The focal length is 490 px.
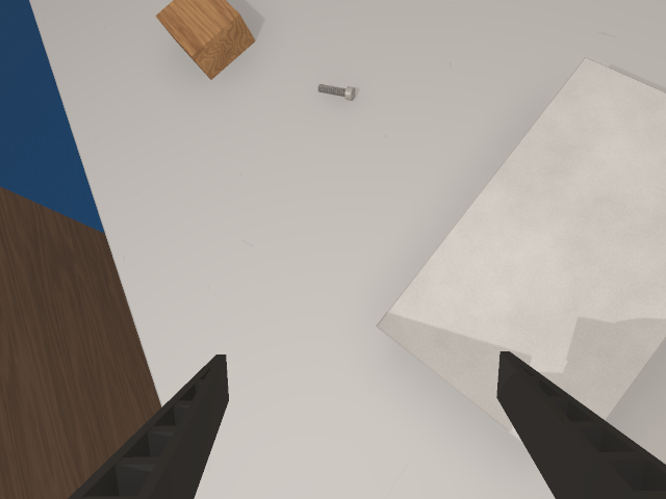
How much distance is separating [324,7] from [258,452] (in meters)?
0.327

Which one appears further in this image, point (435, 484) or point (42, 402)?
point (42, 402)

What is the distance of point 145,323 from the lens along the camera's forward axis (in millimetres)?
342

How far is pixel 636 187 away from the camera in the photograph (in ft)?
0.788

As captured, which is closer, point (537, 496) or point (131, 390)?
point (537, 496)

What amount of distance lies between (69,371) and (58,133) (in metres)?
0.966

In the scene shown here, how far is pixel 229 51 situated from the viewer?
380 mm

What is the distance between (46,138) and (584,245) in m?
1.557

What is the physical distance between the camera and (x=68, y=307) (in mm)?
783

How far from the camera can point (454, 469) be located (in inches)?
10.54

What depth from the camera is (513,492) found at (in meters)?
0.258

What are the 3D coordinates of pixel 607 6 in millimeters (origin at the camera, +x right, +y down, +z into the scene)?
(181, -160, 321)

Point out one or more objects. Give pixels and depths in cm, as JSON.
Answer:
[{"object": "block", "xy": [207, 32], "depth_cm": 36.4}, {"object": "bolt", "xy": [338, 90], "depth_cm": 34.7}, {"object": "box", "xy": [555, 255], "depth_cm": 24.1}]

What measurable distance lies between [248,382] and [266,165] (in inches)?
5.97

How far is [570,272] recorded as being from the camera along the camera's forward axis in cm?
23.7

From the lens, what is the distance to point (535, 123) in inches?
10.33

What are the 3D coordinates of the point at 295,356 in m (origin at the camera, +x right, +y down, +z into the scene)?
(-0.024, 0.068, 0.308)

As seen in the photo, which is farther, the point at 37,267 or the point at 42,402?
the point at 37,267
